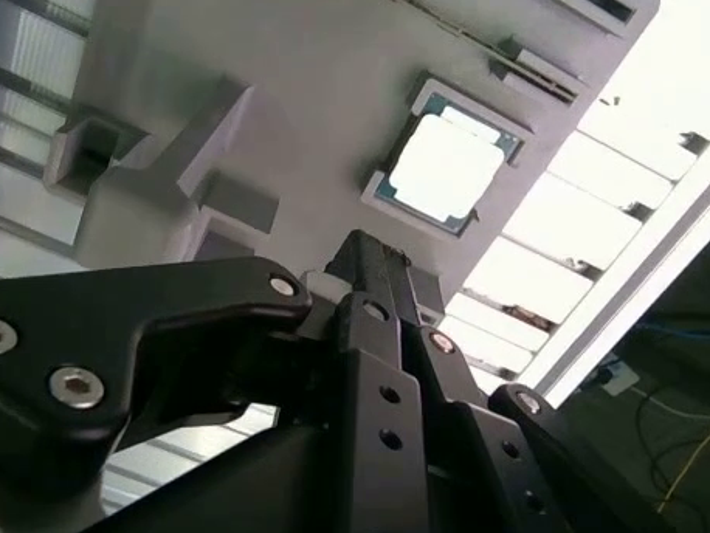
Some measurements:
**Estimate the distance between the camera and the spot at (332, 420).
A: 20mm
B: 89mm
C: 43mm
D: 10mm**
B

**More than 140mm between the camera and the spot at (597, 48)?
A: No
B: Yes**
B

**In this photo, does the spot at (417, 400) lie less than 200mm from the point the shot was taken from?
A: No
B: Yes**
B

**Judging by depth only, is the spot at (603, 5) nearer to the viewer than the spot at (349, 383)?
A: Yes
B: No**
B

**From where this photo was taken, how far away is the spot at (183, 20)?
A: 510mm
B: 950mm
C: 274mm
D: 147mm**
C

**Tell me the distance from the viewpoint to the spot at (437, 166).
A: 290mm
B: 149mm**
A

